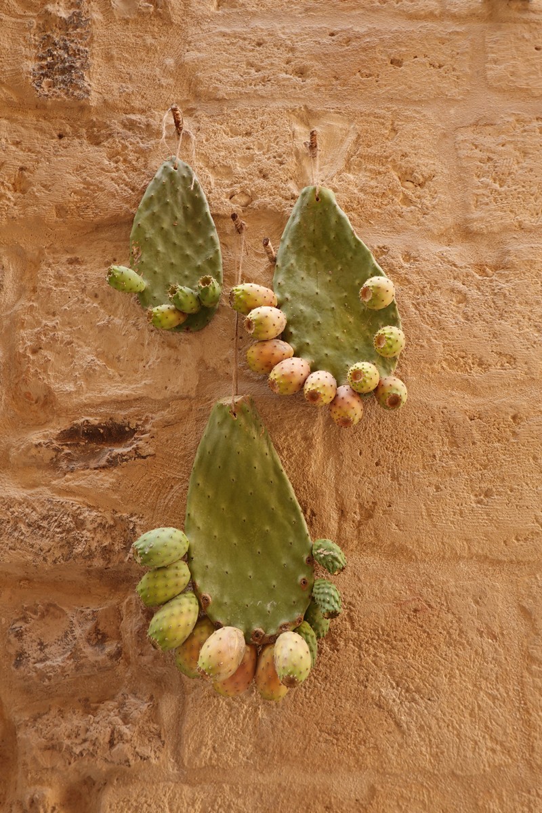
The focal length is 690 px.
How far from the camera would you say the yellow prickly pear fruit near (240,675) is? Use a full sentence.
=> The yellow prickly pear fruit near (240,675) is at a depth of 832 mm.
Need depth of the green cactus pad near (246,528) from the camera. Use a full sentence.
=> The green cactus pad near (246,528) appears at a camera distance of 892 mm.
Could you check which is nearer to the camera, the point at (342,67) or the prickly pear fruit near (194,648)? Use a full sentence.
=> Of the point at (342,67) and the prickly pear fruit near (194,648), the camera is closer to the prickly pear fruit near (194,648).
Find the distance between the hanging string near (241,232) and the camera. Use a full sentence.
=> Along the camera's viewing axis, the hanging string near (241,232) is 997 mm out.
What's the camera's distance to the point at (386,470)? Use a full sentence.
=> In camera coordinates, the point at (386,470) has a depth of 955 mm.
